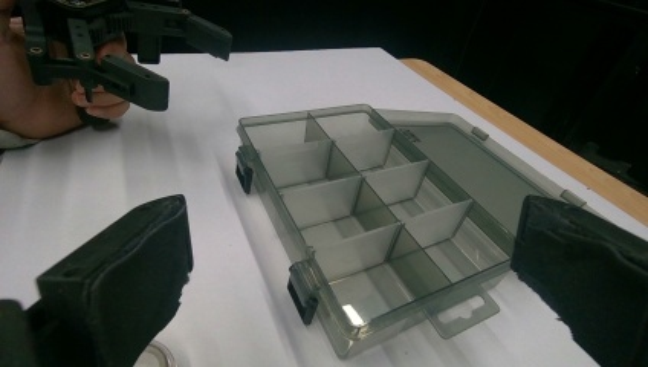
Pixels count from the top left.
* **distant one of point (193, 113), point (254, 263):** point (193, 113)
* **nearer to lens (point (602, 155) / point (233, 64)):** point (233, 64)
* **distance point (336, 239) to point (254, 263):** 6 cm
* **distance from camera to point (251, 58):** 48 cm
